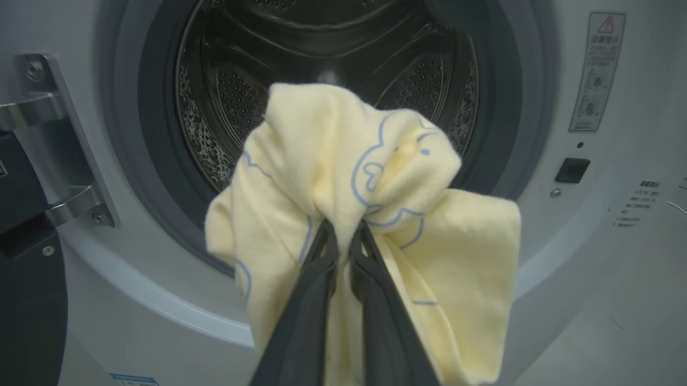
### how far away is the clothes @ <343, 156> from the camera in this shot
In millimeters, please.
Approx. 99 mm.

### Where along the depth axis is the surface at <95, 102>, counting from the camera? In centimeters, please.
Approx. 16.6 cm.

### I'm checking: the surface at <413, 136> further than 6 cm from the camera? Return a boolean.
True

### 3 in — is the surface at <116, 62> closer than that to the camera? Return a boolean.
False

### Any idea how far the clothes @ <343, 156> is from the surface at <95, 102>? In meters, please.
Approx. 0.183 m.

